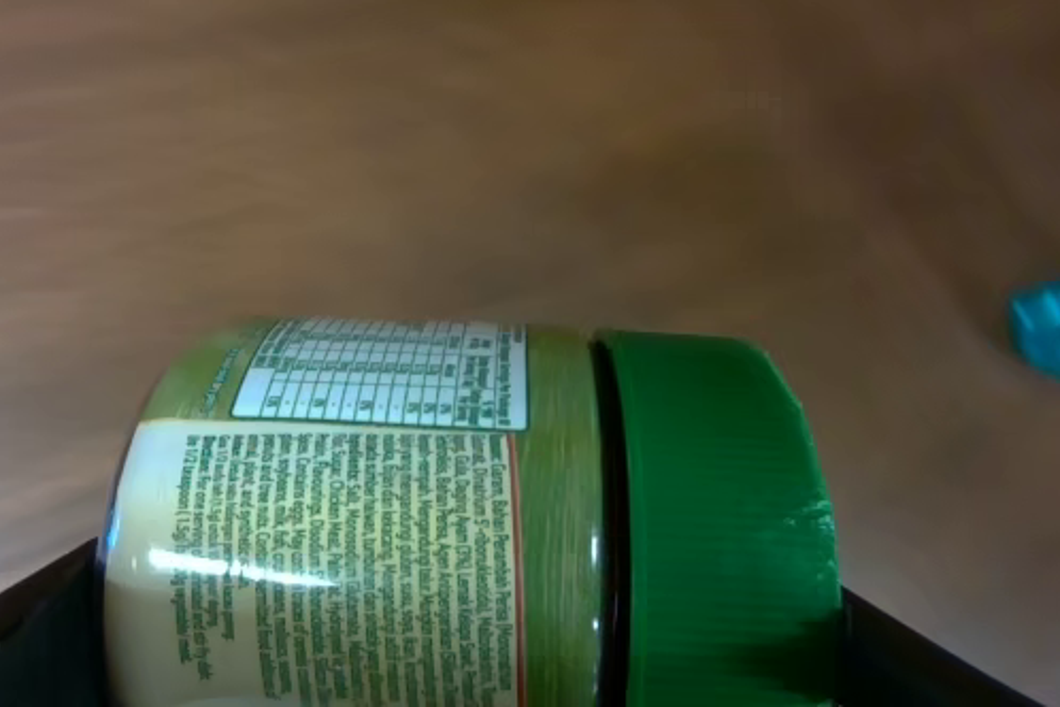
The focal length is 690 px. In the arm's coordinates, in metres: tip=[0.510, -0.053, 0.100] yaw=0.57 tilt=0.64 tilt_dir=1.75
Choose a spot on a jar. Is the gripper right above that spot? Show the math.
Jar: pixel (443, 516)
Spot straight below the gripper: (331, 499)
Gap right in the picture ≈ -0.006 m (as if seen from straight overhead; perspective puts the point's pixel right of the landing spot)
Gap up in the picture ≈ 0.011 m (as if seen from straight overhead; perspective puts the point's pixel below the landing spot)
Picture right, in the arm's axes = (cos(yaw), sin(yaw)) = (cos(0.57), sin(0.57)) = (0.842, 0.540)
Picture up, in the arm's axes = (-sin(yaw), cos(yaw)) = (-0.540, 0.842)
Move = gap right * picture right + gap up * picture up = -0.006 * (0.842, 0.540) + 0.011 * (-0.540, 0.842) = (-0.011, 0.006) m
New position = tip + move = (0.510, -0.053) + (-0.011, 0.006) = (0.499, -0.047) m
Distance to move = sqrt((-0.011)^2 + 0.006^2) = 0.013 m
Lined up (within 0.02 m)? 0.013 < 0.02, so yes
